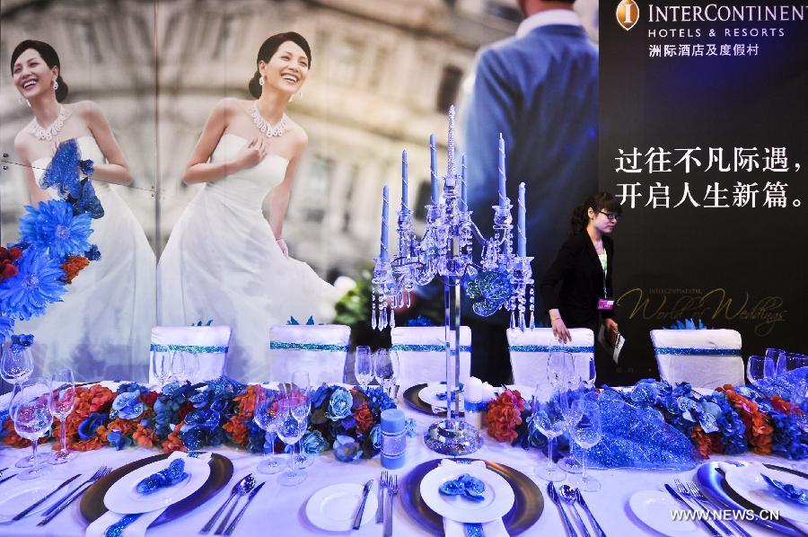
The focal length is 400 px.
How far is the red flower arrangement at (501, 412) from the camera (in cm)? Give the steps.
Edge pixels: (506, 388), (506, 443)
Actual span across the line of sight ≈ 15.8 cm
Span in pixels = 443 - 388 = 55 px
Distance from the camera = focal length * actual span / span in pixels = 400 * 15.8 / 55 = 114.9 cm
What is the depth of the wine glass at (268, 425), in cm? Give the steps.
Edge pixels: (265, 384), (269, 474)
Actual span across the line of sight ≈ 22.6 cm
Span in pixels = sqrt((269 - 265)^2 + (474 - 384)^2) = 90 px
Distance from the camera = focal length * actual span / span in pixels = 400 * 22.6 / 90 = 100.4 cm
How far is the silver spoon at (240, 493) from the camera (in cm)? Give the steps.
Edge pixels: (252, 475), (214, 533)
Actual span across the line of sight ≈ 16.1 cm
Span in pixels = sqrt((252 - 214)^2 + (533 - 475)^2) = 69 px
Distance from the camera = focal length * actual span / span in pixels = 400 * 16.1 / 69 = 93.3 cm
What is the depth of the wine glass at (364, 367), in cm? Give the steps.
Edge pixels: (364, 346), (364, 389)
Actual span across the line of sight ≈ 14.1 cm
Span in pixels = 389 - 346 = 43 px
Distance from the camera = focal length * actual span / span in pixels = 400 * 14.1 / 43 = 131.2 cm
